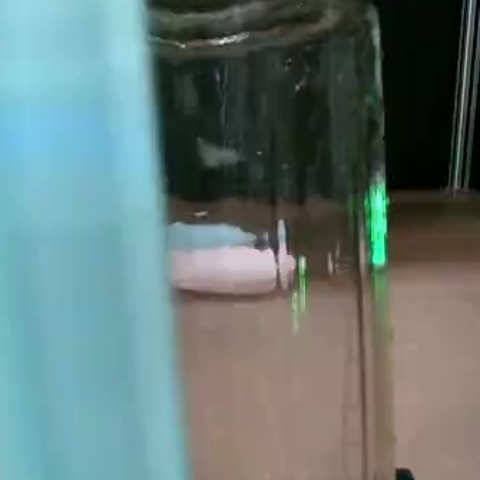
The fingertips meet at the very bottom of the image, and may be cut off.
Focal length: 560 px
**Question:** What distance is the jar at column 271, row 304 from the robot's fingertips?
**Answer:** 0.069 meters

